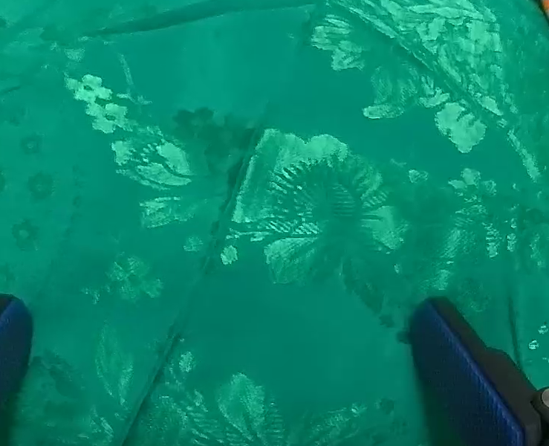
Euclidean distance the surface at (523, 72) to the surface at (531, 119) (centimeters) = 3
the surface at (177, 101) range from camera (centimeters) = 14
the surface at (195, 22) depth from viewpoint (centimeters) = 16
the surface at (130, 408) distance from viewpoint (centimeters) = 10
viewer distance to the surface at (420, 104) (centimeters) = 15
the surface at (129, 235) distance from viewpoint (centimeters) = 12
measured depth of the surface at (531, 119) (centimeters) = 15
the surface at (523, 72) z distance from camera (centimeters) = 17
